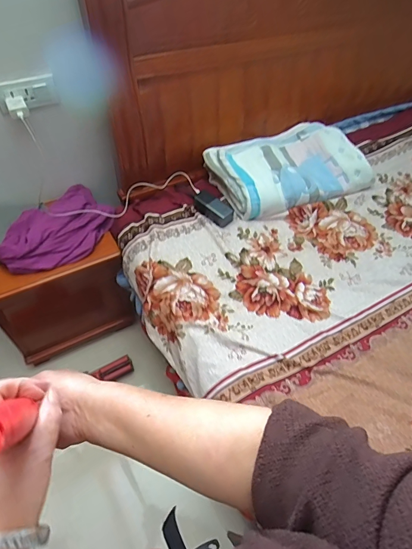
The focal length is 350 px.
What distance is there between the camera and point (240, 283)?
95.9 cm

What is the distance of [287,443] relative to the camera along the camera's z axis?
273mm

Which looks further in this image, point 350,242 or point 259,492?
point 350,242

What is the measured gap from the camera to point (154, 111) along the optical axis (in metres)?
0.990

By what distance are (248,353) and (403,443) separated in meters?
0.371

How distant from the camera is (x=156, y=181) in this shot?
1.145 meters

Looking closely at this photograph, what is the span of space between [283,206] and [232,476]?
92.4cm

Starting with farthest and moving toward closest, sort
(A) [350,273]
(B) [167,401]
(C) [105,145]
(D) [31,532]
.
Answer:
(C) [105,145] → (A) [350,273] → (B) [167,401] → (D) [31,532]

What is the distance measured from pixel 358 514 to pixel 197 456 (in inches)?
5.12

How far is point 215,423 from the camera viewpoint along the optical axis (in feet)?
1.003

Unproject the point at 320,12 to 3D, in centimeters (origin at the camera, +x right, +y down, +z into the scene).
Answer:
(35.3, -81.1, 109.1)

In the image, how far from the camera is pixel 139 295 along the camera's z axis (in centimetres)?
102.7

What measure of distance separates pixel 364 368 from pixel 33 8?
1.146 m

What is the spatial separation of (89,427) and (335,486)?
22.2 cm

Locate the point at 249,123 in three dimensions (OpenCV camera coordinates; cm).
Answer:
(14.6, -50.9, 118.9)

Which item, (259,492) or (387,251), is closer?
(259,492)

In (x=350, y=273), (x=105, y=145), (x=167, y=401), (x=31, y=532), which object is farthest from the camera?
(x=105, y=145)

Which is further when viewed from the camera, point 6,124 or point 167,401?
point 6,124

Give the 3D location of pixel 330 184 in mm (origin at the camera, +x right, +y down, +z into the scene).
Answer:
(405, -292, 1150)

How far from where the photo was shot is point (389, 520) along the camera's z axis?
7.94 inches

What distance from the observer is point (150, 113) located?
0.985 metres

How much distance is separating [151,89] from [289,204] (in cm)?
52.2

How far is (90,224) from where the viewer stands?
41.64 inches
